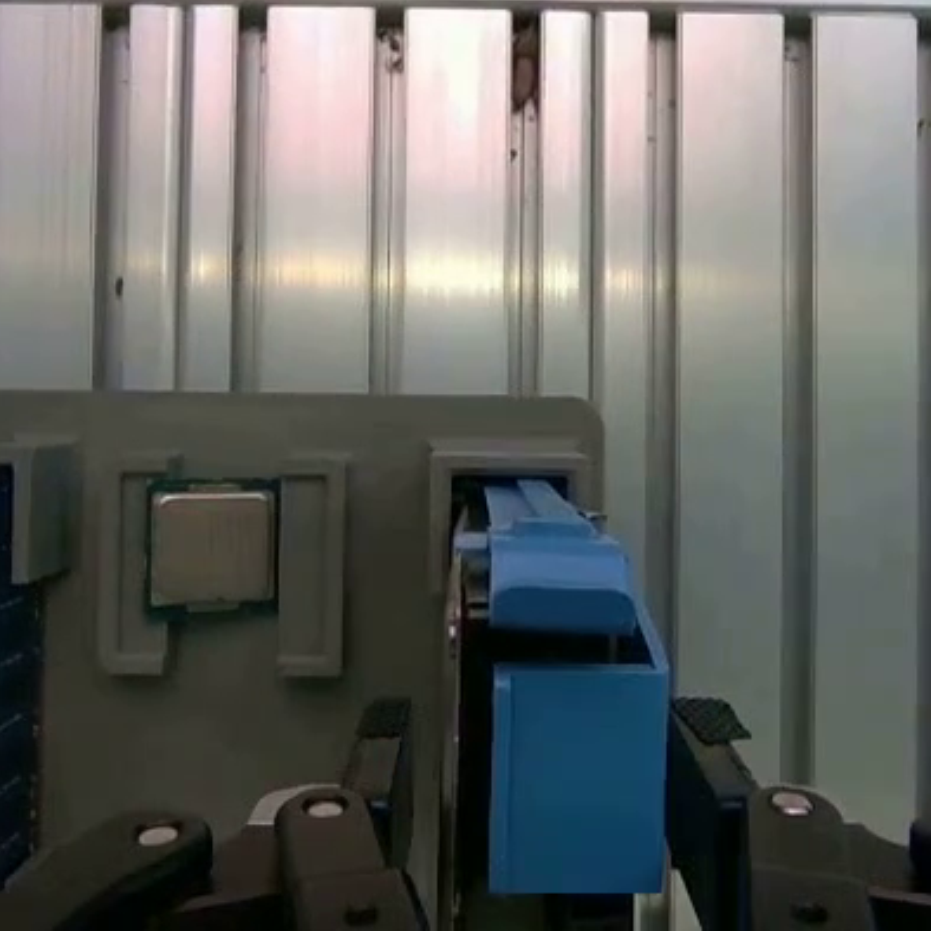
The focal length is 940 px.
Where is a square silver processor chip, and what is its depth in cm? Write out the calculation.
Position in the image: (216, 549)
Opposite edges: (211, 485), (211, 610)
Size in pixels = 610 − 485 = 125 px
Actual size ≈ 3.3 cm
Distance = focal length × actual size / size in pixels = 940 × 3.3 / 125 = 24.8 cm
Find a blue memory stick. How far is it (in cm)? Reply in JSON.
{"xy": [10, 695], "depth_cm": 24.2}
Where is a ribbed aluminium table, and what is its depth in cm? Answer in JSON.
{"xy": [866, 391], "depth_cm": 27.2}
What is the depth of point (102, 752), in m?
0.256
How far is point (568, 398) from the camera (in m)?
0.263
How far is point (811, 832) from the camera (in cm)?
10.1
